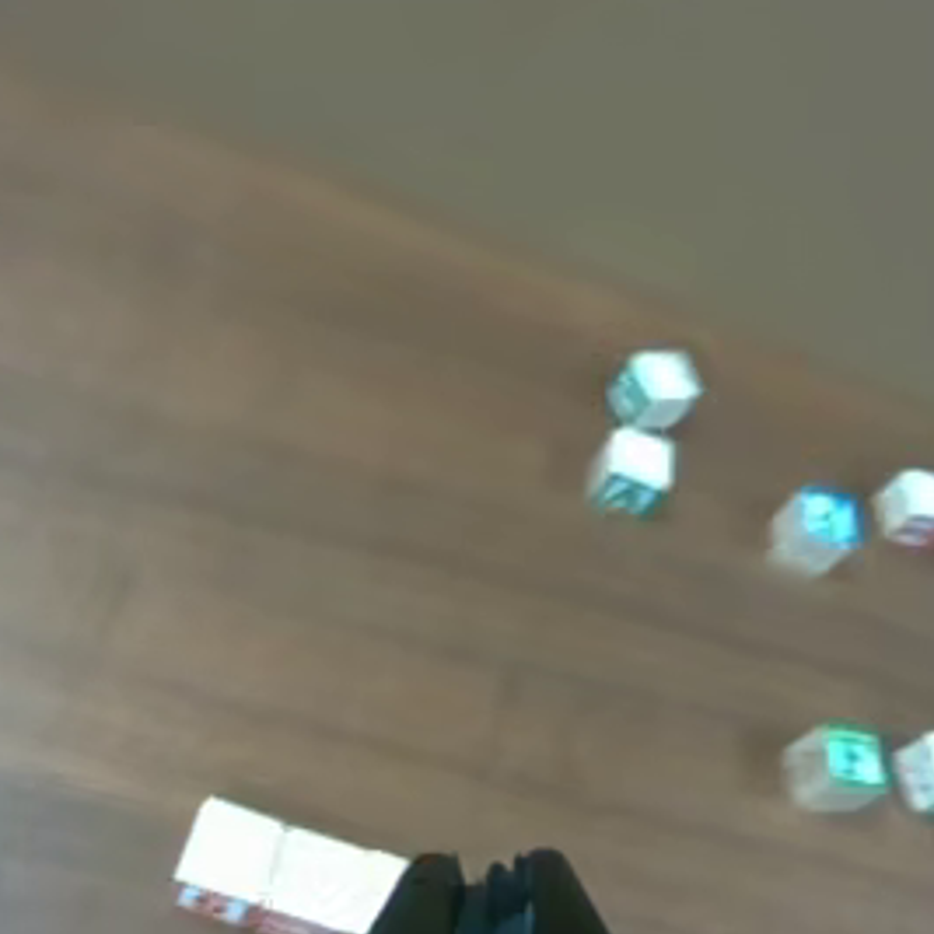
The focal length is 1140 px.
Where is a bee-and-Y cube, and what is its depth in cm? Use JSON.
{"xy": [816, 526], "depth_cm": 58.5}
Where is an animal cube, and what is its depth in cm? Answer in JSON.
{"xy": [830, 764], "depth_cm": 50.0}
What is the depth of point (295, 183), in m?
0.637
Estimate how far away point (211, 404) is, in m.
0.531
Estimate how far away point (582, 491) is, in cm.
58.0
